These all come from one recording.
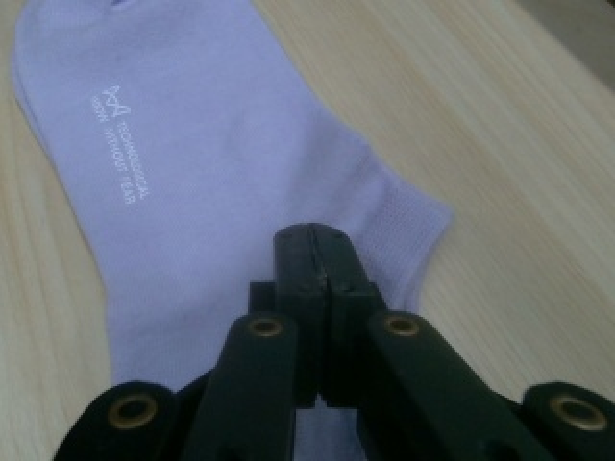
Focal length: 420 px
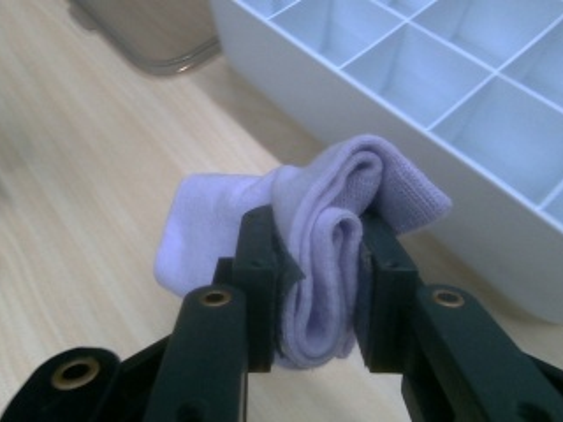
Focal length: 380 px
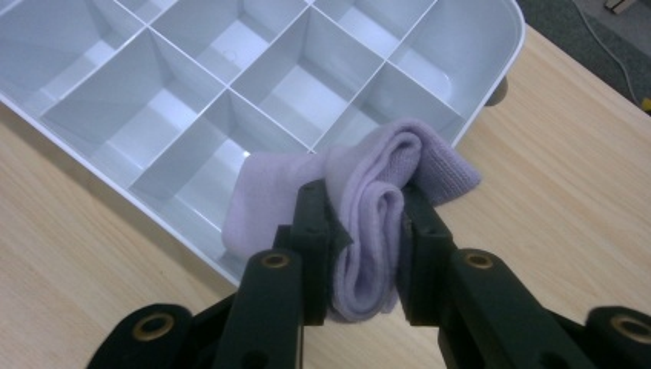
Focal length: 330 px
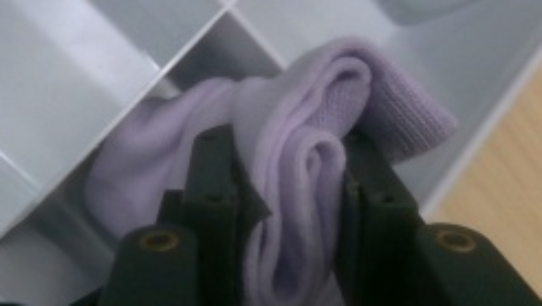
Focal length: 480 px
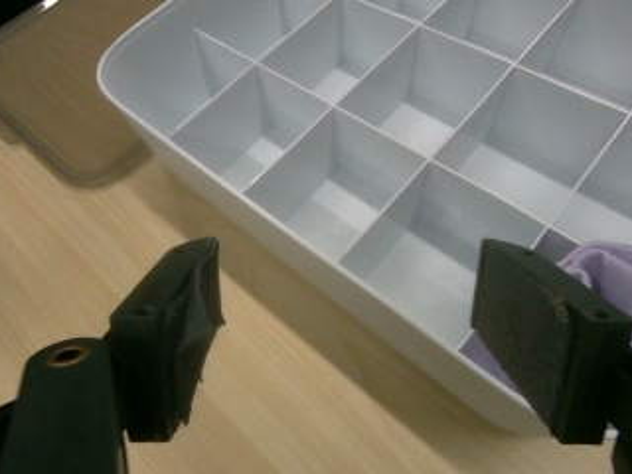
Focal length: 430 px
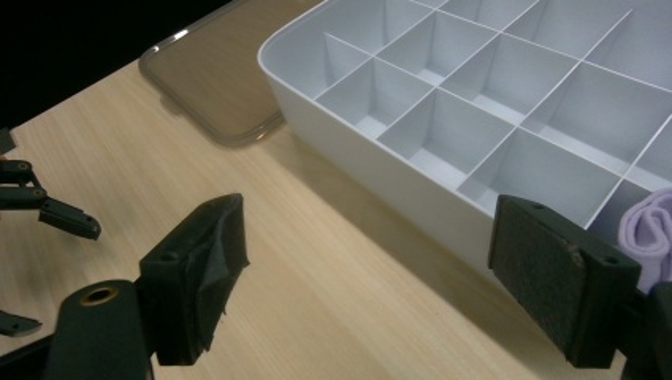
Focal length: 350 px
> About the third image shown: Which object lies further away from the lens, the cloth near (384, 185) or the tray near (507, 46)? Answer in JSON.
{"result": "tray"}
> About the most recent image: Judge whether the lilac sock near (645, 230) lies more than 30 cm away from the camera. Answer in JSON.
{"result": false}
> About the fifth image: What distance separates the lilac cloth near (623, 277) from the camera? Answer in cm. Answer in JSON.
{"result_cm": 18.5}
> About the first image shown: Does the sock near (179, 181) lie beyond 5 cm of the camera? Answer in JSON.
{"result": true}
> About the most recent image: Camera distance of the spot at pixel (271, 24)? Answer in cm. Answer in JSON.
{"result_cm": 42.4}
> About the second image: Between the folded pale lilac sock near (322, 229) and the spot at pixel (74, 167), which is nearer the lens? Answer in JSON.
{"result": "folded pale lilac sock near (322, 229)"}
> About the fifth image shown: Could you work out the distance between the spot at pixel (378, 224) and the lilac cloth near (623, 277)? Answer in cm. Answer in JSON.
{"result_cm": 10.7}
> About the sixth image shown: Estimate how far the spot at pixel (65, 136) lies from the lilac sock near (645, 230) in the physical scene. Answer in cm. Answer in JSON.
{"result_cm": 49.4}
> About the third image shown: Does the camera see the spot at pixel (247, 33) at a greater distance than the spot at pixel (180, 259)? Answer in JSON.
{"result": true}
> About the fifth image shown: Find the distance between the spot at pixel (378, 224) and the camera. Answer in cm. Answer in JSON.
{"result_cm": 20.8}
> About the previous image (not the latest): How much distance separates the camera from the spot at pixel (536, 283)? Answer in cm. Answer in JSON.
{"result_cm": 8.0}
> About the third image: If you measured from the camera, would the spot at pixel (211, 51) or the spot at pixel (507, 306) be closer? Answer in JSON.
{"result": "spot at pixel (507, 306)"}
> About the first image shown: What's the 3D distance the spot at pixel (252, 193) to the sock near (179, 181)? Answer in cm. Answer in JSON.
{"result_cm": 2.4}
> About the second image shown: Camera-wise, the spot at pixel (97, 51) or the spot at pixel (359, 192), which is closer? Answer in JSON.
{"result": "spot at pixel (359, 192)"}
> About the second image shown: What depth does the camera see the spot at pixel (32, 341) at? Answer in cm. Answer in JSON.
{"result_cm": 20.9}
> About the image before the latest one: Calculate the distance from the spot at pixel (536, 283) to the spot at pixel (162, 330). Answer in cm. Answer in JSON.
{"result_cm": 6.6}
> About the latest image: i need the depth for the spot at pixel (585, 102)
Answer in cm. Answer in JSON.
{"result_cm": 25.2}
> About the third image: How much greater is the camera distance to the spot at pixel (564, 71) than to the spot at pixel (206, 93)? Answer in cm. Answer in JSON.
{"result_cm": 7.4}
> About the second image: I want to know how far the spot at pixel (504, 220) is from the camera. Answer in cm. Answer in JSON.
{"result_cm": 16.1}
